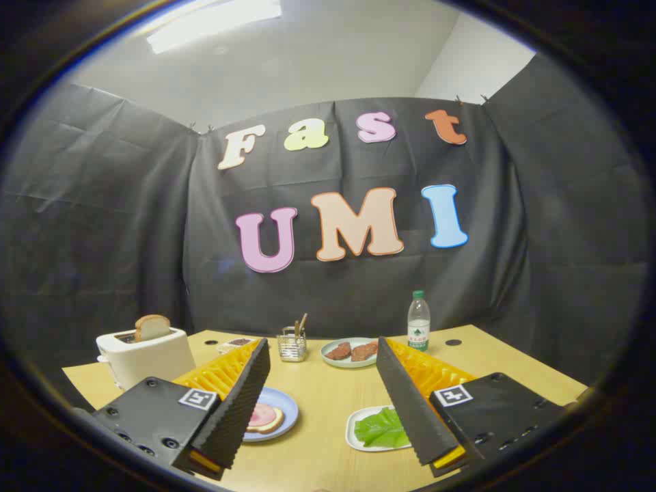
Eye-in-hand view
Tell me the distance from the viewpoint to the brown-crusted bread slice at <152, 328>.
A. 32.9cm
B. 19.1cm
A. 32.9cm
Which object lies further away from the lens, the round pale-blue plate at <288, 402> or the spot at pixel <389, 306>?
A. the spot at pixel <389, 306>
B. the round pale-blue plate at <288, 402>
A. the spot at pixel <389, 306>
What's the camera depth reading for the spot at pixel <384, 372>?
A. 11.6cm
B. 21.3cm
A. 11.6cm
Which object has the greater depth, the spot at pixel <212, 145> or the spot at pixel <379, 257>?
A. the spot at pixel <379, 257>
B. the spot at pixel <212, 145>
B. the spot at pixel <212, 145>
How far into the scene is the spot at pixel <489, 132>, counting from the camera?
A. 121.6cm
B. 81.9cm
B. 81.9cm
